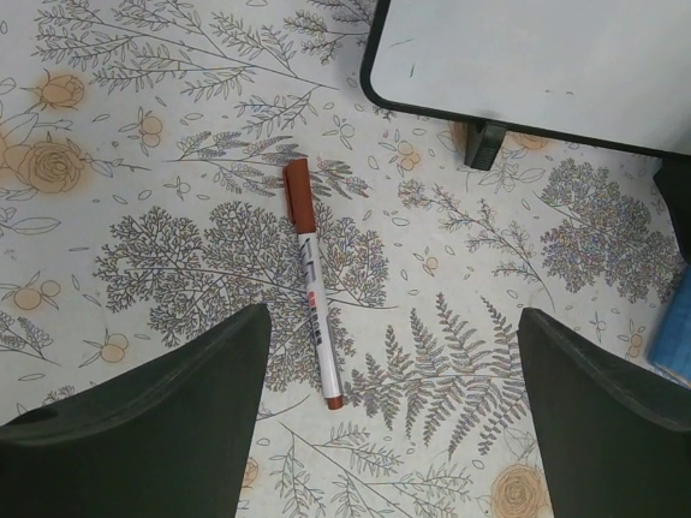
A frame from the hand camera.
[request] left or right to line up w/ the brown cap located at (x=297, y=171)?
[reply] Left
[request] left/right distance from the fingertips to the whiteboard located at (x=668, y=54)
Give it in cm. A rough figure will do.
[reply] 15 centimetres right
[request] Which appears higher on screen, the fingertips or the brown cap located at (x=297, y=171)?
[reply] The brown cap located at (x=297, y=171)
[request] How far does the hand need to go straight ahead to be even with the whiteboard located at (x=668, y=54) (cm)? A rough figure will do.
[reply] About 18 centimetres
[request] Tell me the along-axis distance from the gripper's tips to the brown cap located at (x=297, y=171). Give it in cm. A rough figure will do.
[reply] About 14 centimetres
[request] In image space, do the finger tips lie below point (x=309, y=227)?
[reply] Yes
